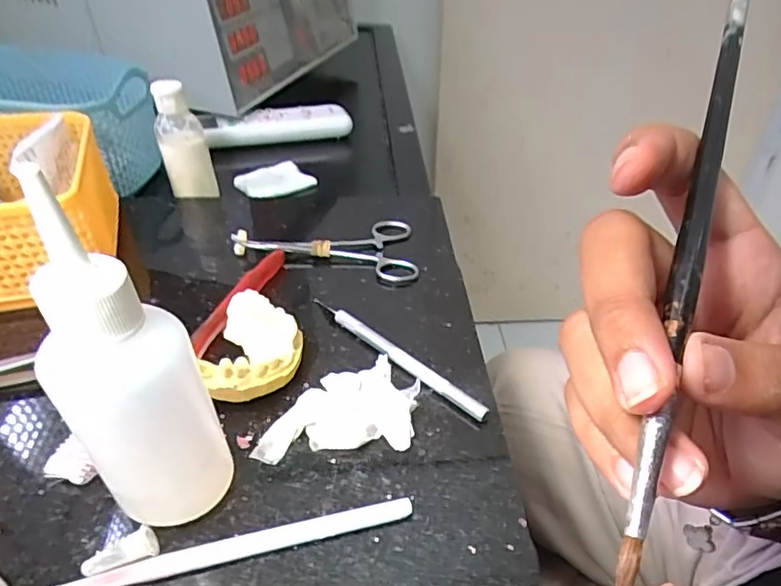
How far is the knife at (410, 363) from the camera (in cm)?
31.7
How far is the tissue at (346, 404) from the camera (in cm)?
28.6
